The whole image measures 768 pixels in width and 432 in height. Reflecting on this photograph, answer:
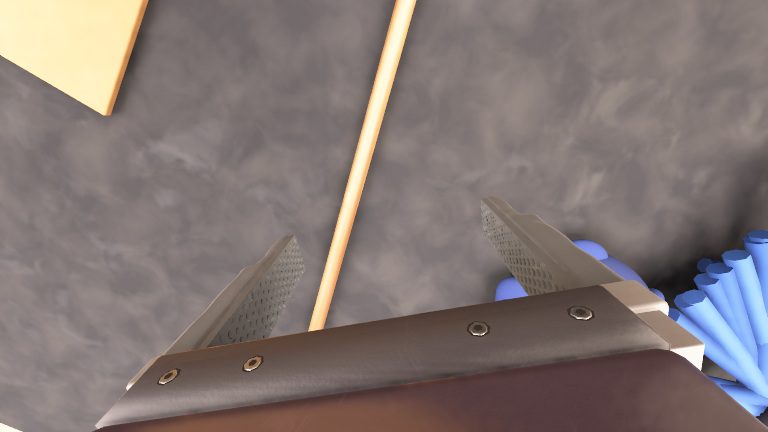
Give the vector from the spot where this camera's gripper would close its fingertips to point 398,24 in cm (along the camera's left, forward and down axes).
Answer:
(-0.9, 6.7, -16.8)

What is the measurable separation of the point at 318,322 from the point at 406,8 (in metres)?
0.319

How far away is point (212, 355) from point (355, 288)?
0.281 m

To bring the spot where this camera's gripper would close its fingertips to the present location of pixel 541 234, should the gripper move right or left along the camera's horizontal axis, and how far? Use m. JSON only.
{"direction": "right", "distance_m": 0.058}

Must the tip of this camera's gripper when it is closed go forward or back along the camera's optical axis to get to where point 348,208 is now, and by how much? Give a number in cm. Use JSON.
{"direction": "forward", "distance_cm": 11.9}

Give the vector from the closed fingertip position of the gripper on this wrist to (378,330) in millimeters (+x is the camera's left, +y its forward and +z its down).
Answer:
(4, -114, 15)

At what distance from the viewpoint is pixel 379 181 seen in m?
0.311

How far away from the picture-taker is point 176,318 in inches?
14.64

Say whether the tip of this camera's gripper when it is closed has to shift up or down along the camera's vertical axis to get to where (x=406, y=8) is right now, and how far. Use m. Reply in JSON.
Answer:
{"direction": "up", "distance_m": 0.179}

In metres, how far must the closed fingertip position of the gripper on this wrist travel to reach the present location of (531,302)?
0.120

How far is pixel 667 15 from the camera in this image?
0.259 metres

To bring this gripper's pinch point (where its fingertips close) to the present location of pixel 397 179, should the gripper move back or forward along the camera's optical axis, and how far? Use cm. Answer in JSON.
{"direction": "forward", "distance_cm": 12.5}

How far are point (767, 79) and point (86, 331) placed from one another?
2.504 feet

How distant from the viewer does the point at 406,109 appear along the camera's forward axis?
0.288 metres

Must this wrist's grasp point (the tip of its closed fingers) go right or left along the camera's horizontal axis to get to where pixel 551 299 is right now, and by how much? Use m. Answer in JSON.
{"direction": "right", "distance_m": 0.034}

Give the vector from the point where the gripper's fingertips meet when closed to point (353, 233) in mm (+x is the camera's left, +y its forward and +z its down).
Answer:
(36, 145, 7)

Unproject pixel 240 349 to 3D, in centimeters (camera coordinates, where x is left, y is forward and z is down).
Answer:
(3.5, 7.5, 3.3)

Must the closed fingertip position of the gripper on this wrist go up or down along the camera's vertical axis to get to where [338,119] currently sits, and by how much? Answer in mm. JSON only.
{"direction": "up", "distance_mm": 103}

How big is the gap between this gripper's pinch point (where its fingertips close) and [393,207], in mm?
136

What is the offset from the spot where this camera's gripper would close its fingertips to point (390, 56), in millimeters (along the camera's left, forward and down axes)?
(-2, 75, -146)
